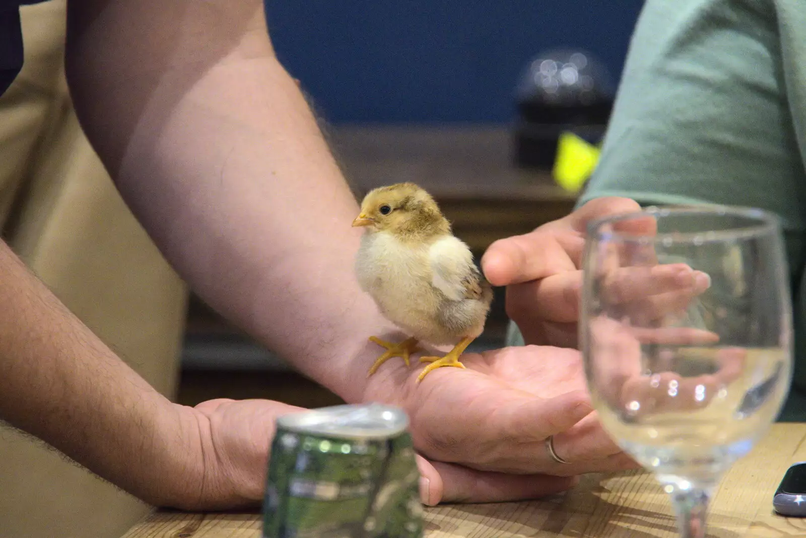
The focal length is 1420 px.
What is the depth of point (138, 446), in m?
0.644
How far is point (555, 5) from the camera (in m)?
1.853
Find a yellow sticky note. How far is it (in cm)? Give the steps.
Location: (574, 162)
Edges: (569, 190), (578, 136)
Size in pixels = √((578 − 569)² + (190 − 136)²) = 55 px
True size ≈ 5.5 cm
Distance = focal length × true size / size in pixels = 1420 × 5.5 / 55 = 142.0 cm
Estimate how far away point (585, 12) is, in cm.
185.1
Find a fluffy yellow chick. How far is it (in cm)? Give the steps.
Location: (420, 274)
Edges: (383, 188), (459, 366)
Size in pixels = √((459 − 383)² + (366 − 188)²) = 194 px
True size ≈ 9.7 cm
Distance = focal length × true size / size in pixels = 1420 × 9.7 / 194 = 71.0 cm
